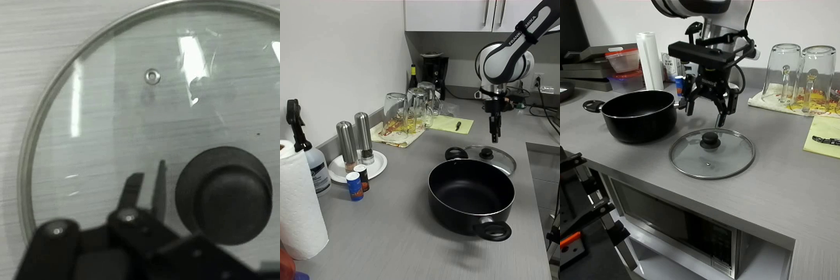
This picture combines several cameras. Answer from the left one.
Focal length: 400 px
closer to camera (the knob at pixel <232, 200> vs the point at <8, 66>) ... the knob at pixel <232, 200>
distance from camera to the point at <1, 65> ... 10.4 inches
which farther the point at <211, 214> or the point at <237, 95> ... the point at <237, 95>
direct distance the knob at pixel <232, 200>–the point at <8, 66> ... 6.4 inches
farther from camera (the point at <94, 245> vs the point at <96, 199>) ... the point at <96, 199>
the point at <109, 209> camera distance ... 10.8 inches
true distance the point at <211, 214> to the point at <94, 245> ... 4.2 inches
